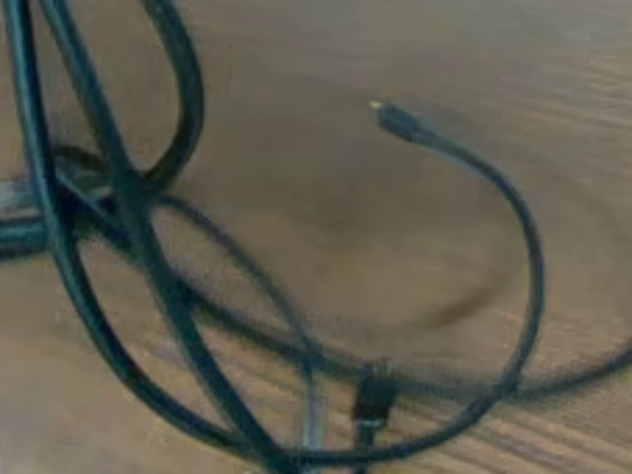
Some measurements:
The depth at pixel x=6, y=347 is 44.8 cm.
The depth at pixel x=427, y=302 is 40.4 cm.
The depth at pixel x=441, y=224 is 42.0 cm.
The depth at pixel x=435, y=439 is 37.4 cm.
The depth at pixel x=360, y=34 is 48.4 cm.
The depth at pixel x=354, y=238 is 42.8 cm.
Pixel x=619, y=62 sits 43.5 cm from the camera.
A straight line from pixel x=427, y=302 to pixel x=441, y=224 would be 3.9 cm long.
